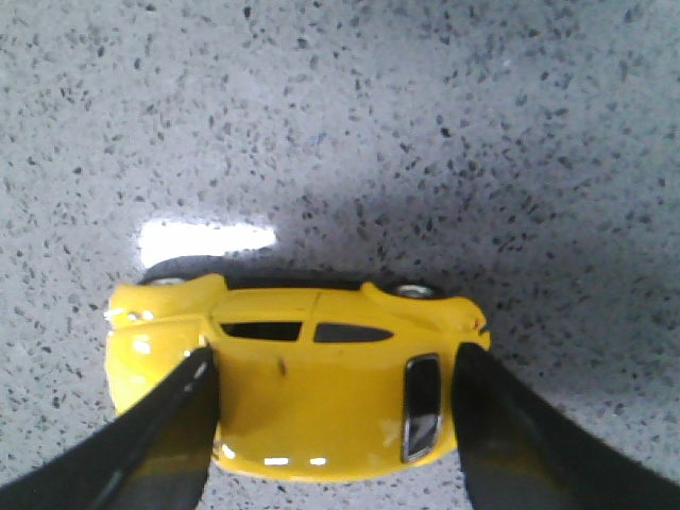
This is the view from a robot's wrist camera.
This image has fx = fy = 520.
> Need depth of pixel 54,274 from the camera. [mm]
156 mm
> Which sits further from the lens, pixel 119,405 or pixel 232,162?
pixel 232,162
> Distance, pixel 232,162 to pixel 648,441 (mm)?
144 mm
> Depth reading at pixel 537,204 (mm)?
142 mm
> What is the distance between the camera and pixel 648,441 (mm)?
153 mm
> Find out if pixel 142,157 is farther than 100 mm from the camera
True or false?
true
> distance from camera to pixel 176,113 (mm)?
145 mm
